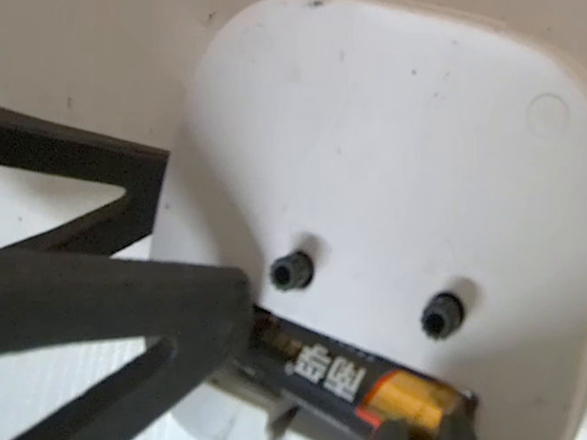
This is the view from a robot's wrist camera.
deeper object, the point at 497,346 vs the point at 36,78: the point at 36,78
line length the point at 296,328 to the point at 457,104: 5.2 centimetres
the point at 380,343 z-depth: 11.5 centimetres
